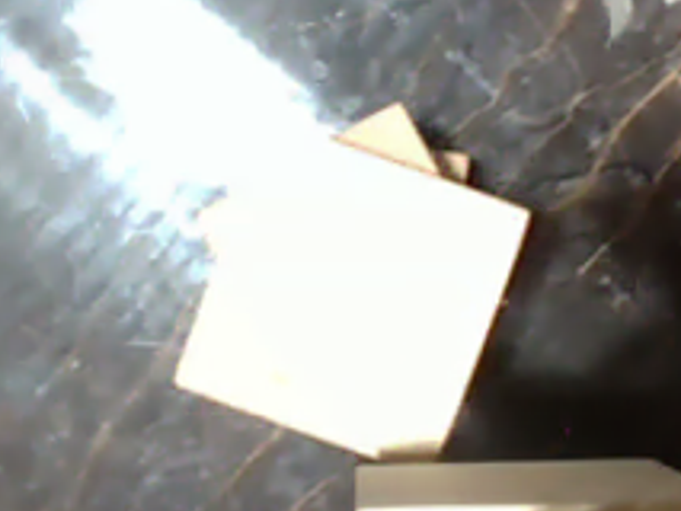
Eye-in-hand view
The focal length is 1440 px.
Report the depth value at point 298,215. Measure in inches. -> about 9.8 in
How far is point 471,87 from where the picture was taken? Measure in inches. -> about 15.6 in
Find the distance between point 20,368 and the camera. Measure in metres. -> about 0.404 m
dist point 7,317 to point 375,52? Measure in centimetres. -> about 12.6 cm
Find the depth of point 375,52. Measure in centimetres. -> about 39.6 cm
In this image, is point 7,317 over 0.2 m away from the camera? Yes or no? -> yes
